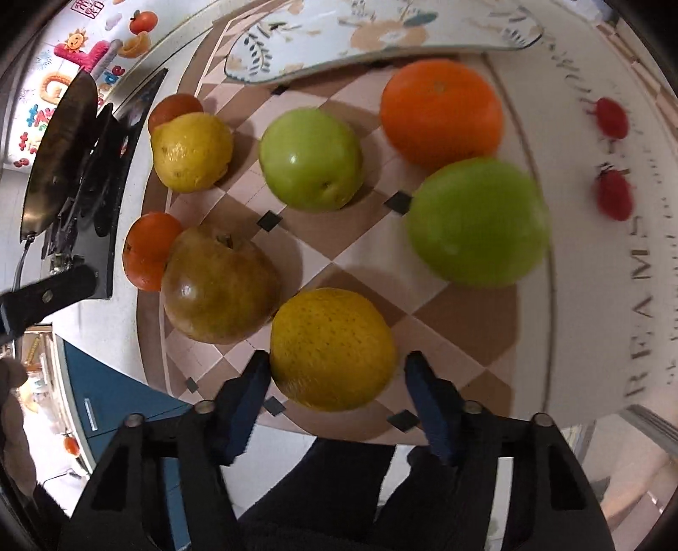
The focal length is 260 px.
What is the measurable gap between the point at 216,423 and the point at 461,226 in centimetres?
10.2

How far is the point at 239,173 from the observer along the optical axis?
6.70 inches

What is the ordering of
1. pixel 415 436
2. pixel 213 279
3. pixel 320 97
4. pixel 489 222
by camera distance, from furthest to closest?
pixel 320 97 > pixel 415 436 > pixel 213 279 > pixel 489 222

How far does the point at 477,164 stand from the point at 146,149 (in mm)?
357

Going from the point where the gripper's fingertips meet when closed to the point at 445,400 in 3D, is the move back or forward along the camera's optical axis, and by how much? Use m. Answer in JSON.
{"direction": "back", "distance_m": 0.051}

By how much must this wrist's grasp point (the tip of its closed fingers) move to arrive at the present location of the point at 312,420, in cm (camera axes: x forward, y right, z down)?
(1.5, -1.6, 4.4)

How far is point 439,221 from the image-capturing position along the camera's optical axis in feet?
0.276

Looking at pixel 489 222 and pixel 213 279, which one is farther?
pixel 213 279

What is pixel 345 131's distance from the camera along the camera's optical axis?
105 millimetres

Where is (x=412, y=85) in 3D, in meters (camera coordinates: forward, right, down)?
(0.085, 0.033, -0.088)

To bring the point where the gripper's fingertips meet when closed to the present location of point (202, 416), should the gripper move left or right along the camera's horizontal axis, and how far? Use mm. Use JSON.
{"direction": "left", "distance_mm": 44}

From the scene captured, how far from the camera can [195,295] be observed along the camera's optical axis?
101 millimetres

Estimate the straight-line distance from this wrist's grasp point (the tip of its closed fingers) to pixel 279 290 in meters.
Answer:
0.055

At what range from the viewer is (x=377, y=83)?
13.8 centimetres

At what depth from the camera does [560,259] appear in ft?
0.334

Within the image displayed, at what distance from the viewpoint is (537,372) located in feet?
0.341

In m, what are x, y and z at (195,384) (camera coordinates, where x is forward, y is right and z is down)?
(0.178, -0.114, 0.077)

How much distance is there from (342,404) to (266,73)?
238mm

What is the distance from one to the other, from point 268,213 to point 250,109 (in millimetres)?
107

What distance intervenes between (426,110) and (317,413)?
0.544 feet

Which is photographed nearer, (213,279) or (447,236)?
(447,236)

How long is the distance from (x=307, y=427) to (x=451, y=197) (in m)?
0.146

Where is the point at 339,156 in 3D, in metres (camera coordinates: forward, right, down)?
(0.104, 0.001, -0.058)

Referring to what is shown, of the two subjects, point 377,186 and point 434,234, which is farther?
point 377,186

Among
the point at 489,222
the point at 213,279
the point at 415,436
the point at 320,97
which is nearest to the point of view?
the point at 489,222

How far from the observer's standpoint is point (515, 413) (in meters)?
0.106

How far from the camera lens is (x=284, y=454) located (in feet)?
3.304
